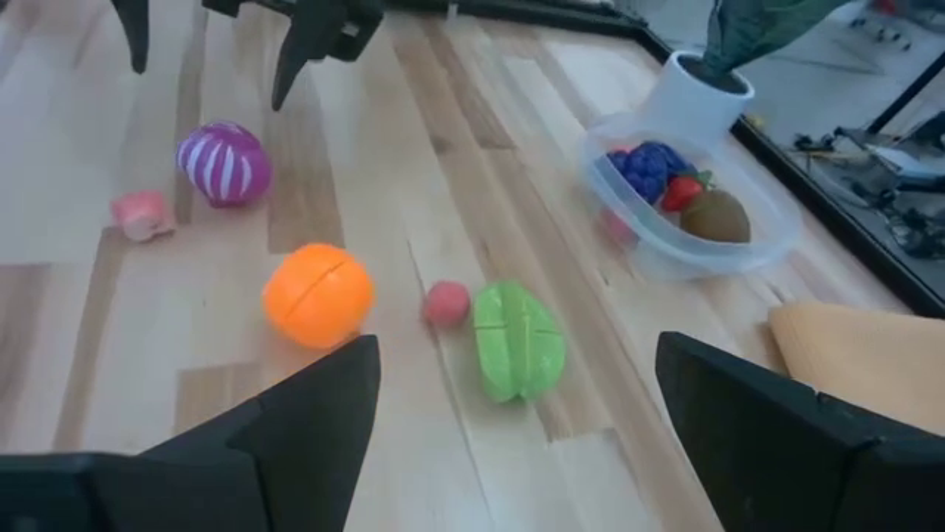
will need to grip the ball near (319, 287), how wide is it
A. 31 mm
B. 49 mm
B. 49 mm
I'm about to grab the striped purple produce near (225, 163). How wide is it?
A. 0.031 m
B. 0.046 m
B. 0.046 m
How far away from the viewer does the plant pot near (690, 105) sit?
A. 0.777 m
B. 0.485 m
B. 0.485 m
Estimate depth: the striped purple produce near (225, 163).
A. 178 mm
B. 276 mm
B. 276 mm
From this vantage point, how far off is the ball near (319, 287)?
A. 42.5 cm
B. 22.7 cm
B. 22.7 cm
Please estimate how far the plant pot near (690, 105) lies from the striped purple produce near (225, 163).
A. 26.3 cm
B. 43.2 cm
B. 43.2 cm
